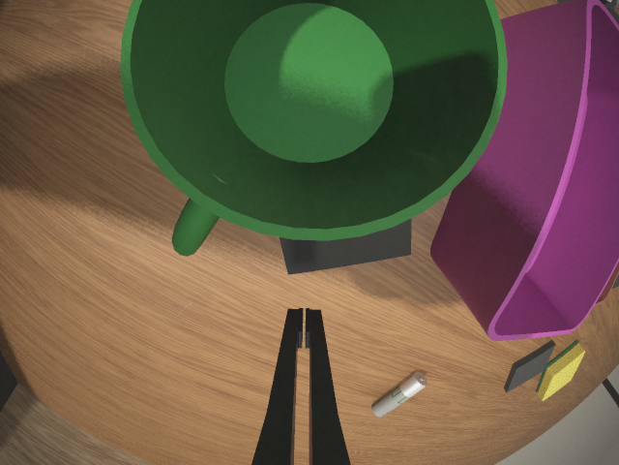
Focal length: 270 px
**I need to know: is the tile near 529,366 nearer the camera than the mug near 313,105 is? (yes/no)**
no

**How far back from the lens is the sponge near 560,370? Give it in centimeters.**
Somewhere near 23.7cm.

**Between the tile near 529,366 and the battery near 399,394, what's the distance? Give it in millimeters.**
Estimated: 204mm.

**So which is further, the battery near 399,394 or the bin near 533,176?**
Farther: the battery

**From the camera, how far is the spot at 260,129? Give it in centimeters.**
Maybe 12.6cm.

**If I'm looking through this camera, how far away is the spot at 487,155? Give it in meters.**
I'd say 0.115m.

